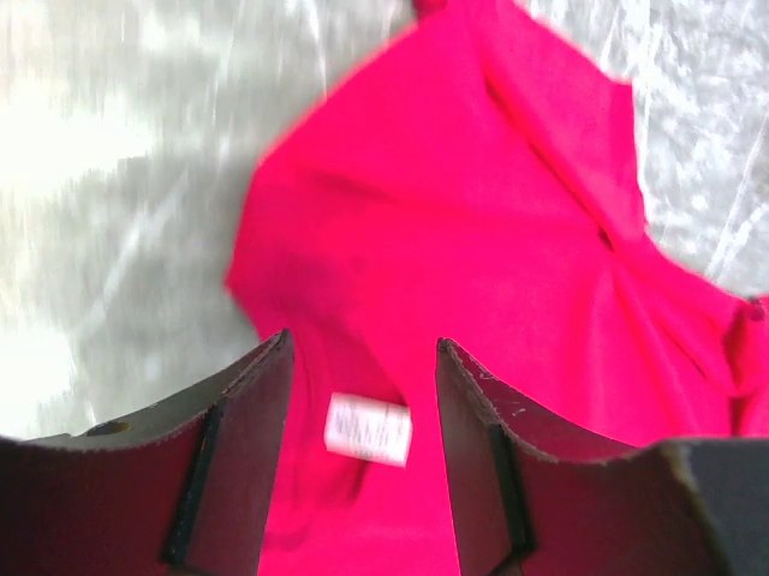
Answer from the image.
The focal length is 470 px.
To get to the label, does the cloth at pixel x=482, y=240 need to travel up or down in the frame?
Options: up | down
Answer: down
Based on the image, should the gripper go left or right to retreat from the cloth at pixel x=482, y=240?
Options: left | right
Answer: left
